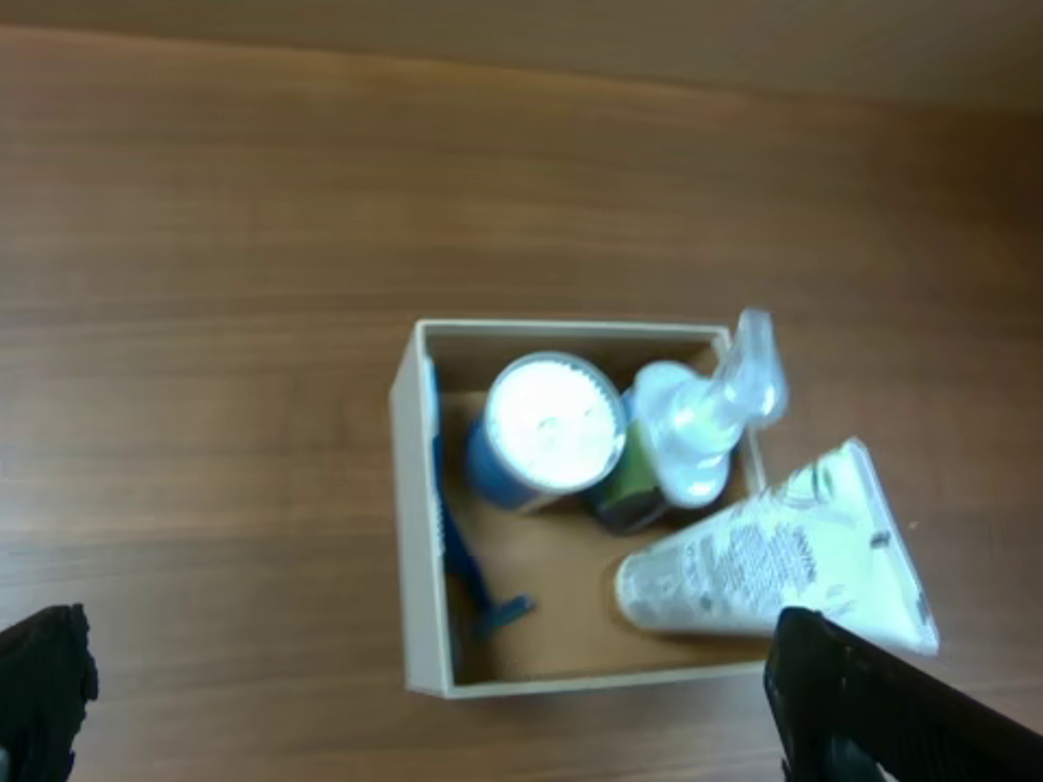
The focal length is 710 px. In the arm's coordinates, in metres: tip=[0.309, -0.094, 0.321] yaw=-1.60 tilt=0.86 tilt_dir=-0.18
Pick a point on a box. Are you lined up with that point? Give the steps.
Box: at (570, 648)
Going straight down, the gripper lands at: (328, 672)
Error right in the image ~ 0.145 m
Error up in the image ~ 0.015 m
Image right, in the arm's axes = (cos(yaw), sin(yaw)) = (cos(-1.60), sin(-1.60)) = (-0.029, -1.000)
Image up, in the arm's axes = (-sin(yaw), cos(yaw)) = (1.000, -0.029)
Move = error right * image right + error up * image up = 0.145 * (-0.029, -1.000) + 0.015 * (1.000, -0.029) = (0.011, -0.145) m
Goal = tip + move = (0.309, -0.094) + (0.011, -0.145) = (0.320, -0.239) m
Length of the move = sqrt(0.011**2 + (-0.145)**2) = 0.145 m
Lined up (within 0.02 m)? 0.145 >= 0.02, so no
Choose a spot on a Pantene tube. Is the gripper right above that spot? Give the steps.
Pantene tube: at (802, 546)
Going straight down, the gripper lands at: (328, 672)
Error right in the image ~ 0.183 m
Error up in the image ~ 0.047 m
Image right, in the arm's axes = (cos(yaw), sin(yaw)) = (cos(-1.60), sin(-1.60)) = (-0.029, -1.000)
Image up, in the arm's axes = (-sin(yaw), cos(yaw)) = (1.000, -0.029)
Move = error right * image right + error up * image up = 0.183 * (-0.029, -1.000) + 0.047 * (1.000, -0.029) = (0.042, -0.184) m
Goal = tip + move = (0.309, -0.094) + (0.042, -0.184) = (0.351, -0.278) m
Length of the move = sqrt(0.042**2 + (-0.184)**2) = 0.189 m
Lined up (within 0.02 m)? 0.189 >= 0.02, so no
